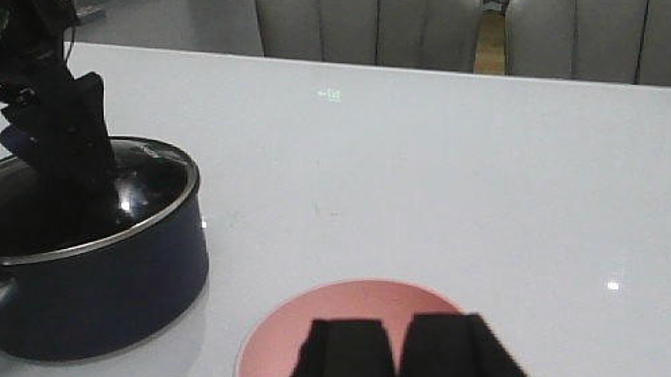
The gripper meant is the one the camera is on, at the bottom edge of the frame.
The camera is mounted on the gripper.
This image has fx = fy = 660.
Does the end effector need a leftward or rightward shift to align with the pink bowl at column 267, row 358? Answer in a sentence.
For alignment with the pink bowl, the direction of travel is left.
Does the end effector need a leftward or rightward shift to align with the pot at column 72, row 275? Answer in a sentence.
For alignment with the pot, the direction of travel is left.
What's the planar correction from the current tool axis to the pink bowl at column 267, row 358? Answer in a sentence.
To line the gripper up with the pink bowl at column 267, row 358 in its own frame, it should move 6.9 centimeters left and 15.2 centimeters down.
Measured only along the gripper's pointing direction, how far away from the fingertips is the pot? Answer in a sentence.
Projected onto the approach axis, the distance from the fingertips to the pot comes to 25.8 centimeters.
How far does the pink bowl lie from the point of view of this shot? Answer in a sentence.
Along the camera's viewing axis, the pink bowl is 37.4 centimeters out.
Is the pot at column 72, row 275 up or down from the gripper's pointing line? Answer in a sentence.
To aim directly at the pot at column 72, row 275, the end effector must shift, in its own frame, down.
